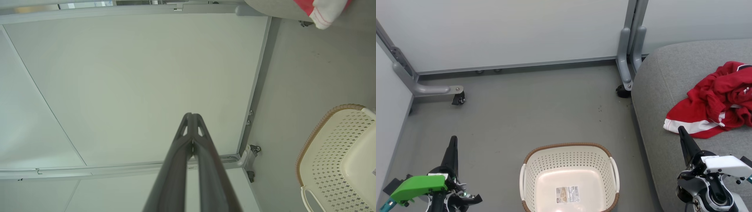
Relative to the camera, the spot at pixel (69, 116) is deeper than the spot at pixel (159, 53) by 0.158 m.
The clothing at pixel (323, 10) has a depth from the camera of 0.165 m.
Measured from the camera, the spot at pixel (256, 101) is 0.970 m away.
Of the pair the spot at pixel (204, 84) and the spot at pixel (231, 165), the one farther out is the spot at pixel (231, 165).
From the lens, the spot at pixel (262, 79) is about 0.863 m away.
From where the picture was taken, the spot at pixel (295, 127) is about 0.650 m away.
